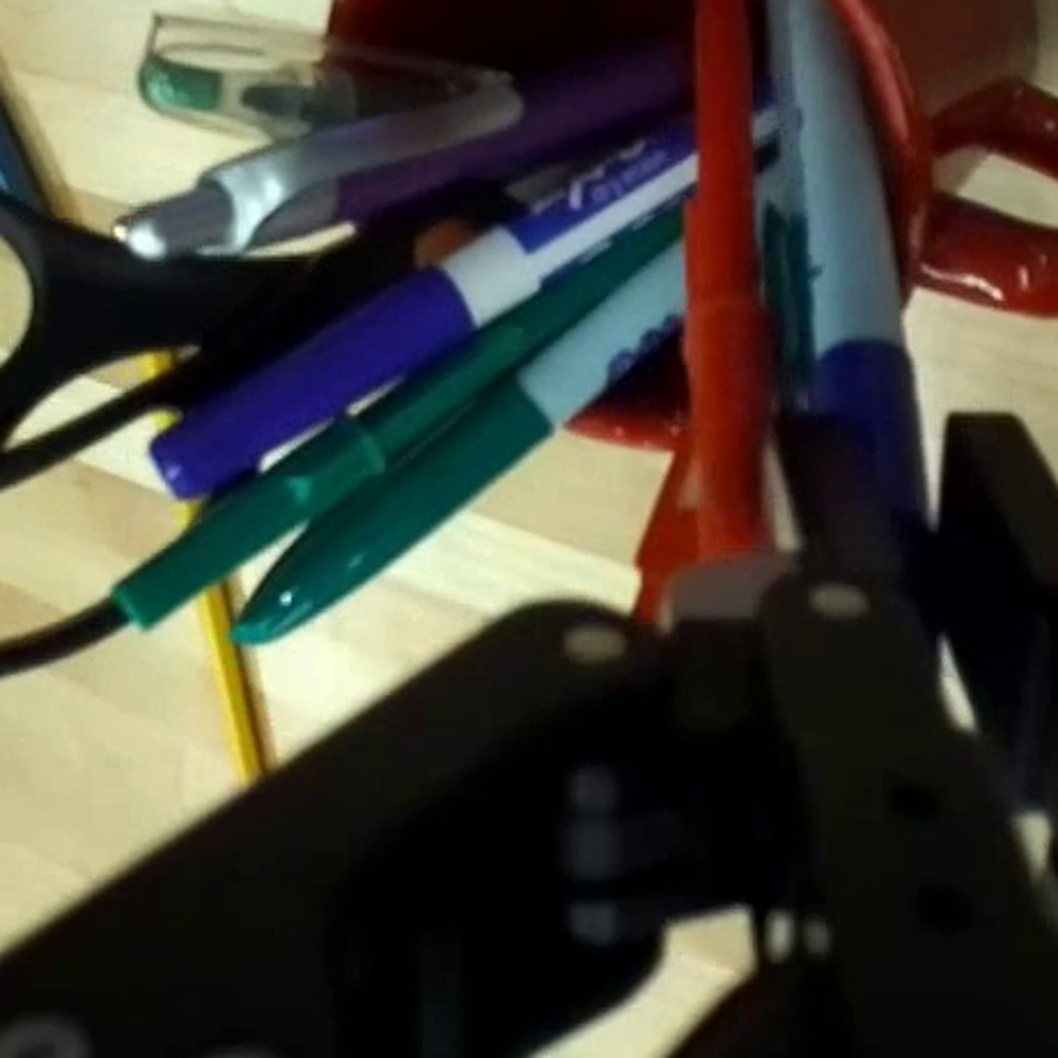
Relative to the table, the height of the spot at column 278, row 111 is 10.3 centimeters.
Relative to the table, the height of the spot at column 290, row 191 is 11.2 centimeters.
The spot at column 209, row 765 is 0.0 centimeters above the table.
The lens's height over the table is 27.2 centimeters.
